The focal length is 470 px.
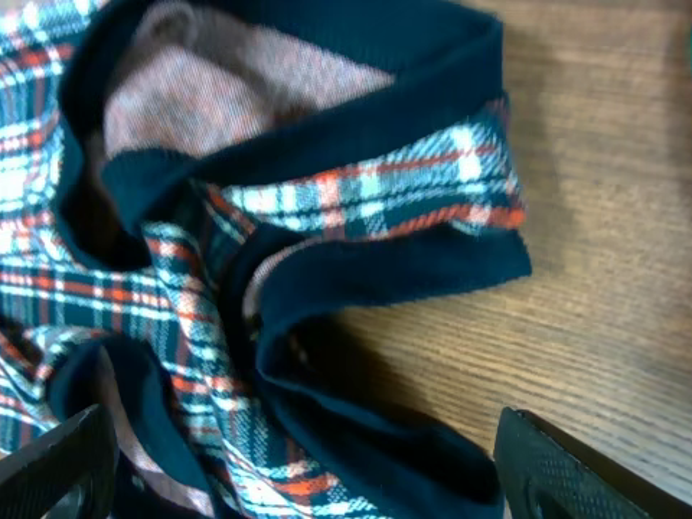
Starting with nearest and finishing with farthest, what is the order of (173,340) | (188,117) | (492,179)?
(492,179) → (188,117) → (173,340)

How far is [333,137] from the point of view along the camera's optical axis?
0.440 feet

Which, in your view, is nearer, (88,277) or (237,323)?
(237,323)

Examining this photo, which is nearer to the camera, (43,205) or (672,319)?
(672,319)

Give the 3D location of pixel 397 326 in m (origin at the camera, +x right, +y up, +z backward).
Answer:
(0.018, -0.024, -0.170)

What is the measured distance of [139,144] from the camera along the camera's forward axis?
151mm

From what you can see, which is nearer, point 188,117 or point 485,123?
point 485,123

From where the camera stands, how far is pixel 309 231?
147 mm

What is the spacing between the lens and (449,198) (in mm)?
131

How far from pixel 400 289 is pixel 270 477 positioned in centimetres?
8.0

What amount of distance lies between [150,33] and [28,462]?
152 millimetres

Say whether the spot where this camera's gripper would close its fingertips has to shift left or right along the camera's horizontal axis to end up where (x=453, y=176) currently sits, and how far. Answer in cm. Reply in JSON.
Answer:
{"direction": "right", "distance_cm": 3.6}

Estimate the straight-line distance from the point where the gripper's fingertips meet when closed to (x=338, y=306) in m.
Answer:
0.05

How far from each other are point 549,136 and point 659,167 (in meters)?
0.03

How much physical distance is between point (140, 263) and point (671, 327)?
7.37 inches

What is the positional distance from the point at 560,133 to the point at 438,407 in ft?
0.32

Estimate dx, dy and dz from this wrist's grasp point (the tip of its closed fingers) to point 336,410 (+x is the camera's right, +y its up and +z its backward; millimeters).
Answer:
(3, -15, -59)

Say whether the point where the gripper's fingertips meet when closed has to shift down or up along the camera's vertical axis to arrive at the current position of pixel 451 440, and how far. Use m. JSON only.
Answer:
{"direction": "down", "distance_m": 0.027}

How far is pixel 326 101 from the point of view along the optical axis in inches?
6.64

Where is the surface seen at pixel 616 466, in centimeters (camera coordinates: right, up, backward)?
(4.0, -3.0, -7.1)

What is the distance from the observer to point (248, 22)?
17.4cm

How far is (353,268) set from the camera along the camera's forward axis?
0.14m

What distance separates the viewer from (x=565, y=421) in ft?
0.51

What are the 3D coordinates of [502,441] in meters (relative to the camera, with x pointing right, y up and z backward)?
(0.031, -0.037, -0.096)

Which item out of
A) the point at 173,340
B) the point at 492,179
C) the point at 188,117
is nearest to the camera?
the point at 492,179

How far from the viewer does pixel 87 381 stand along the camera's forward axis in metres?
0.19

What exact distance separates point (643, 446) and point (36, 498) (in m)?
0.16
